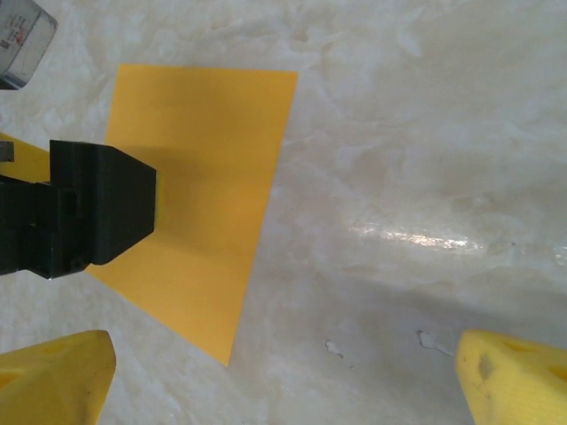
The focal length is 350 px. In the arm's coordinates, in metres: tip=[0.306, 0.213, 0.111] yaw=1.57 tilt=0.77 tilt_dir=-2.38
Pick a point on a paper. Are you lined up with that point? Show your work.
Paper: pixel (207, 127)
Where the gripper would land if lowered vertically: (394, 298)
Error right in the picture ≈ -0.130 m
Error up in the picture ≈ 0.112 m
Picture right, in the arm's axes = (cos(yaw), sin(yaw)) = (cos(1.57), sin(1.57)) = (0.001, 1.000)
Picture up, in the arm's axes = (-sin(yaw), cos(yaw)) = (-1.000, 0.001)
Move = error right * picture right + error up * picture up = -0.130 * (0.001, 1.000) + 0.112 * (-1.000, 0.001) = (-0.112, -0.130) m
New position = tip + move = (0.306, 0.213) + (-0.112, -0.130) = (0.194, 0.083) m
Length of the move = sqrt((-0.112)^2 + (-0.130)^2) = 0.172 m
Lined up (within 0.02 m)? 0.172 >= 0.02, so no
